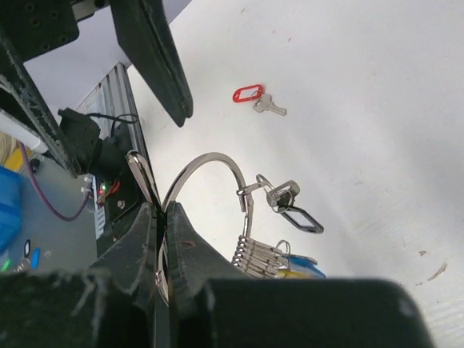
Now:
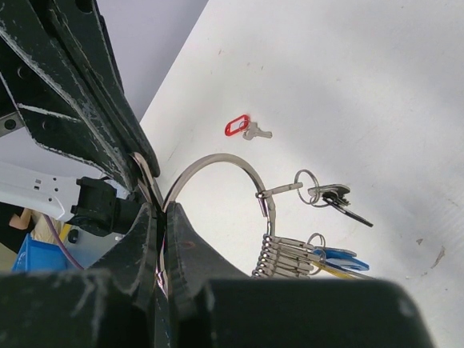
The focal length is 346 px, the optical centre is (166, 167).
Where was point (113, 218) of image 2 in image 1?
[91, 159]
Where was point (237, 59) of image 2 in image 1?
[261, 23]
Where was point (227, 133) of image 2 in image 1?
[235, 99]
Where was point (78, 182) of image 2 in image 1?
[60, 112]
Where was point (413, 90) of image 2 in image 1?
[452, 105]
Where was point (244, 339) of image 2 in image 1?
on the gripper
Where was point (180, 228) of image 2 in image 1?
on the gripper
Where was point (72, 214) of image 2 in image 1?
[49, 146]
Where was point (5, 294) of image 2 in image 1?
on the gripper
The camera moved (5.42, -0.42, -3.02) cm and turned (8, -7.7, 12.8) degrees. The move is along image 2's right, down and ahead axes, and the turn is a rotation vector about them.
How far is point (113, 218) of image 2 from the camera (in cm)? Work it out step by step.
In image 1: (91, 159)
Lens distortion: small
Without the rotation = (91, 159) rotated by (-8, 7.7, -12.8) degrees = (143, 218)
Disparity in x = 143 - 113 = 30 px
Pixels from centre = 143 - 166 = -23 px
Depth = (focal length · move right - pixels from centre · move ahead) / disparity = (346 · 5.42 - (-23) · (-3.02)) / 30 = (1875.32 - 69.46) / 30 = 1805.86 / 30 = 60.2 cm
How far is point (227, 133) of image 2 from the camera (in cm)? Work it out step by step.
In image 1: (235, 99)
Lens distortion: small
Without the rotation = (235, 99) rotated by (-8, 7.7, -12.8) degrees = (271, 127)
Disparity in x = 271 - 227 = 44 px
Pixels from centre = 271 - 166 = 105 px
Depth = (focal length · move right - pixels from centre · move ahead) / disparity = (346 · 5.42 - 105 · (-3.02)) / 44 = (1875.32 - (-317.1)) / 44 = 2192.42 / 44 = 49.8 cm
